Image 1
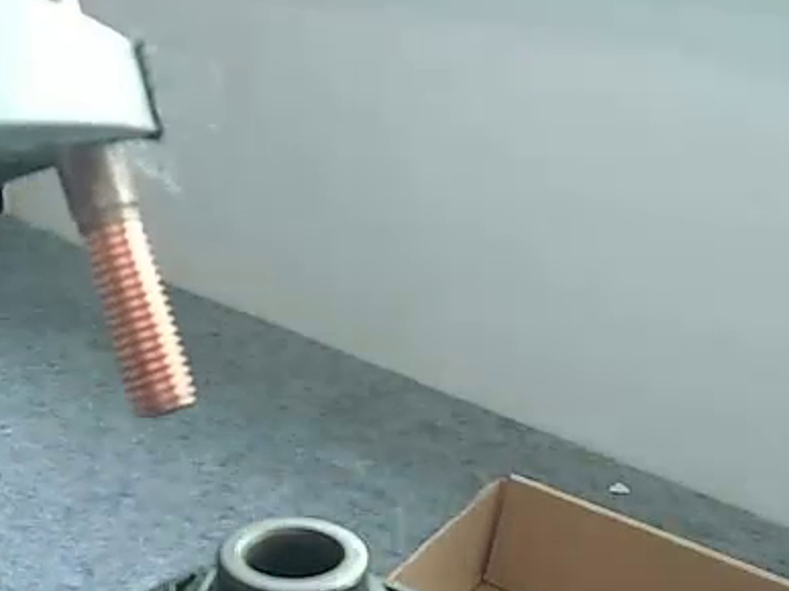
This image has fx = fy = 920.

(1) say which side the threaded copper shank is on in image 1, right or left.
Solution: left
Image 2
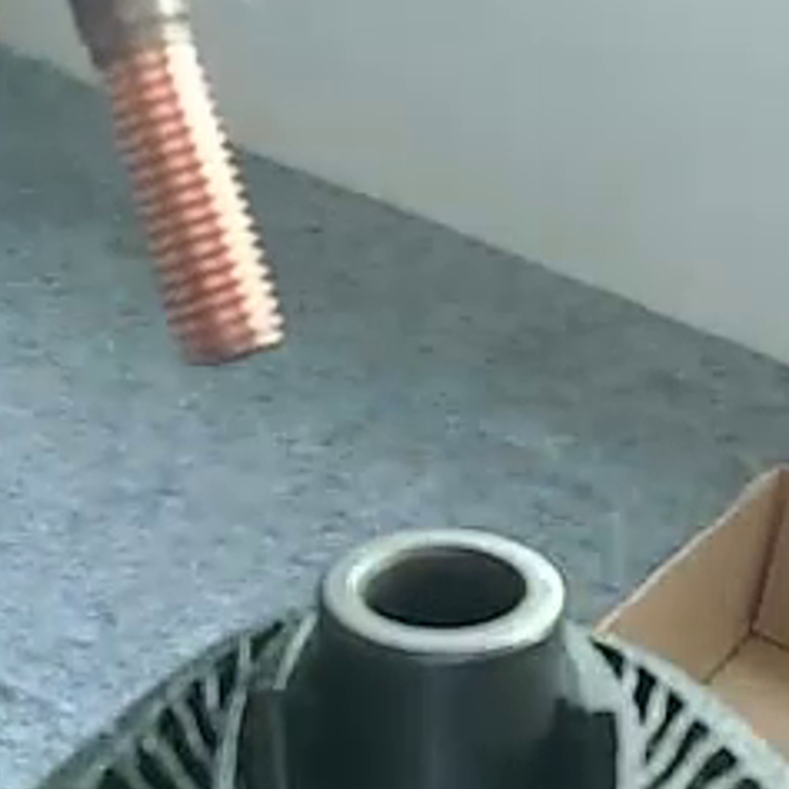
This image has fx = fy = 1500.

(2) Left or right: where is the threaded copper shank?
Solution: left
